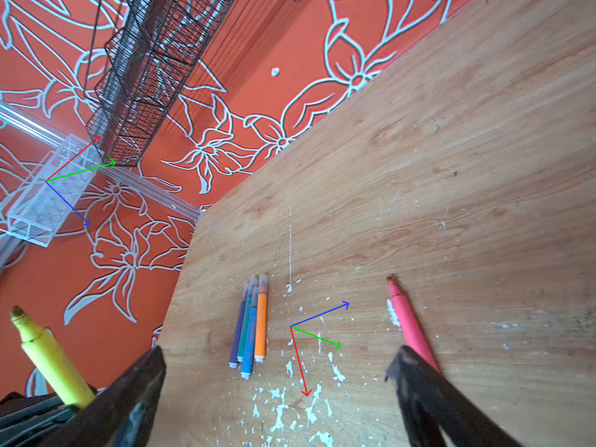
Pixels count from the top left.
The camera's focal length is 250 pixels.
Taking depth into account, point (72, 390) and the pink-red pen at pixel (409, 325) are 28.9 cm apart.
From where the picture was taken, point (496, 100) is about 29.6 cm away.
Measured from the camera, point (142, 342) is 73.8 cm away.
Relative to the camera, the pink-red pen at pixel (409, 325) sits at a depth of 24.9 cm.
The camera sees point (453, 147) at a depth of 31.0 cm.
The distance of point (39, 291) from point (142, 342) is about 29.3 cm.
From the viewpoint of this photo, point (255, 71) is 53.0 cm away.
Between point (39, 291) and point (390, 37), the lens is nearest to point (390, 37).
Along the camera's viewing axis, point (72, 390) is 18.4 cm out.
